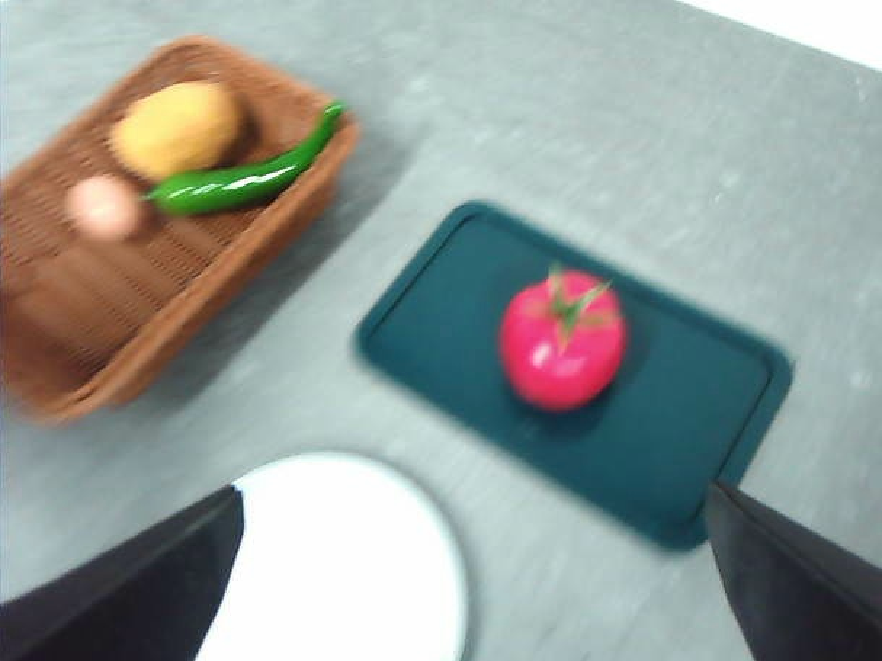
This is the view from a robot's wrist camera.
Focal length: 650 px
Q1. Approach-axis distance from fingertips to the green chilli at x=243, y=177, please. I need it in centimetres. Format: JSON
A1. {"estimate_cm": 39.2}

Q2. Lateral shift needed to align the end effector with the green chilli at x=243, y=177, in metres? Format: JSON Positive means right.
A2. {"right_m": -0.170}

